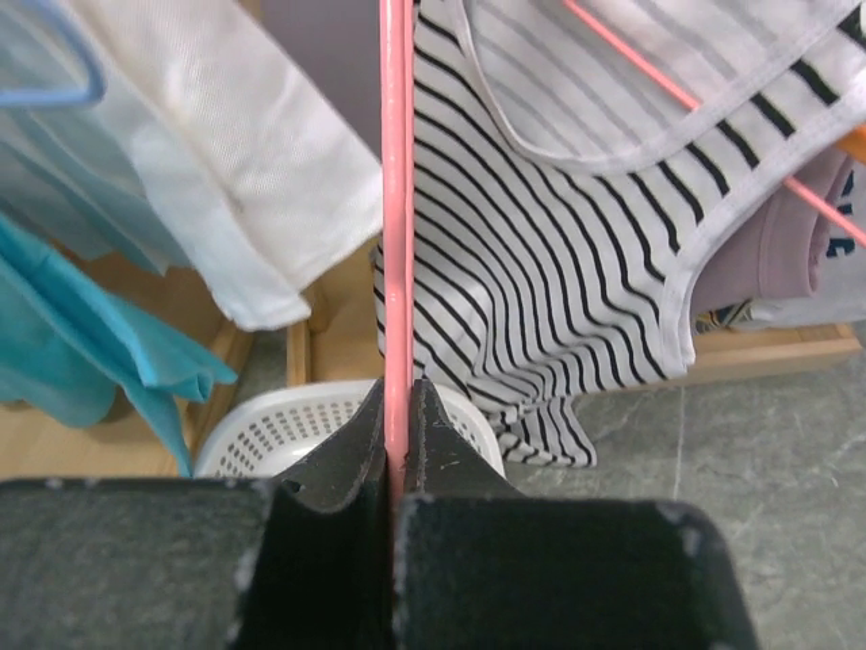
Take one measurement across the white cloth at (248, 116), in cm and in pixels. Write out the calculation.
Real size ≈ 8.3 cm
Edges: (145, 187), (304, 79)
Apparent size = √((304 - 145)² + (187 - 79)²) = 192 px
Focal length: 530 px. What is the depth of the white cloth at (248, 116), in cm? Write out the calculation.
Depth = focal length · real size / apparent size = 530 · 8.3 / 192 = 22.9 cm
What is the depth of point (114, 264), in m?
0.537
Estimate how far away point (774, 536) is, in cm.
49.3
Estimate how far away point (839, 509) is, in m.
0.508
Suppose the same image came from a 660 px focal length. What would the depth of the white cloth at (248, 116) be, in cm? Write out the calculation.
Depth = focal length · real size / apparent size = 660 · 8.3 / 192 = 28.5 cm
